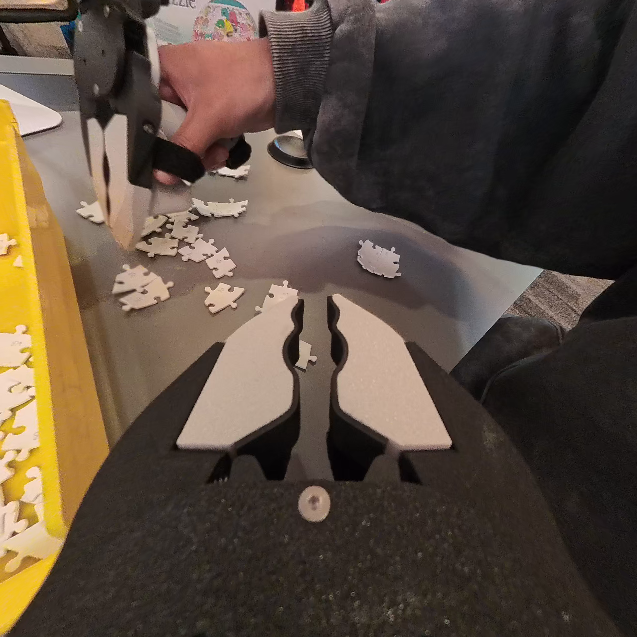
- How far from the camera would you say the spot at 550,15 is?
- 19.3 cm.
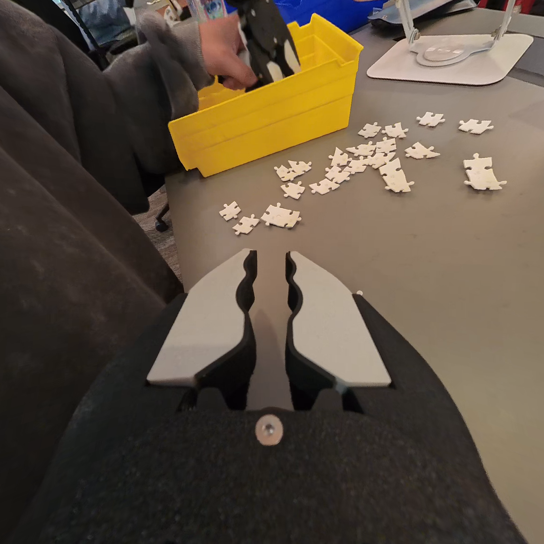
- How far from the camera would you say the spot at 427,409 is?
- 5.7 cm.
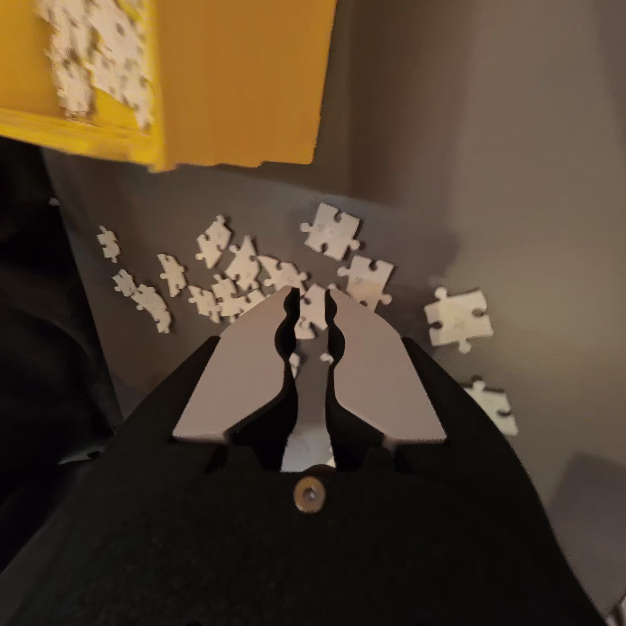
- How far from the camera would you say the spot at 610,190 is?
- 10.2 cm.
